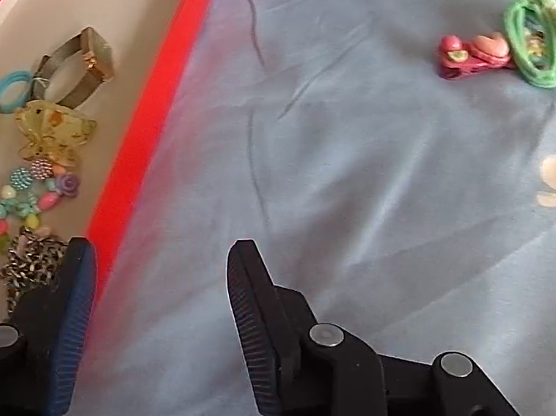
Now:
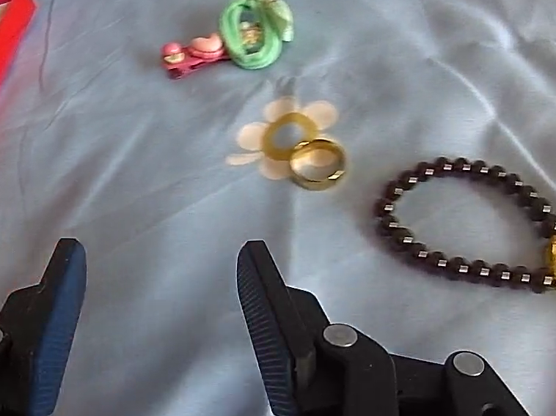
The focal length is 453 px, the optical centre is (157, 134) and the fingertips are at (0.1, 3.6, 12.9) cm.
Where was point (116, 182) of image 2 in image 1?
[409, 207]
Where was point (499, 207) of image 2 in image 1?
out of view
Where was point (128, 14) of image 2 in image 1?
out of view
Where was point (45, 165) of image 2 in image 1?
[292, 166]
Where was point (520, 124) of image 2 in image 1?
out of view
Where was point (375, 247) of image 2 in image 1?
out of view
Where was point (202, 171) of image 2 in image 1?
[515, 210]
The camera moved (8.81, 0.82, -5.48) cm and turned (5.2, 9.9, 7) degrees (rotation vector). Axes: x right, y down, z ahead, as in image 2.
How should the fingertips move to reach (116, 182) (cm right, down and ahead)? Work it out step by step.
In image 1: (409, 207)
Lens distortion: too large to triangulate
Depth by eye ≈ 21.1 cm
Right of the camera = (x - centre x) · depth / focal length = (116 - 157) · 21.1 / 453 = -1.9 cm
Down from the camera = (y - centre y) · depth / focal length = (182 - 134) · 21.1 / 453 = 2.2 cm
Offset = (right, down, depth) - fingertips = (-1.9, 2.2, 21.1) - (0.1, 3.6, 12.9) = (-2.0, -1.4, 8.2) cm
Would closing now pinch that exact spot? no
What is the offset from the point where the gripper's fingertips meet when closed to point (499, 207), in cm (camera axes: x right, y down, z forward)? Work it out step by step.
In image 1: out of view, so can't triangulate
Depth by eye ≈ 12.7 cm
Right of the camera ≈ 12.3 cm
Down from the camera ≈ 2.6 cm
Offset = (right, down, depth) - fingertips = (12.3, 2.6, 12.7) - (0.1, 3.6, 12.9) = (12.2, -1.0, -0.2) cm
Would closing now pinch that exact spot? no
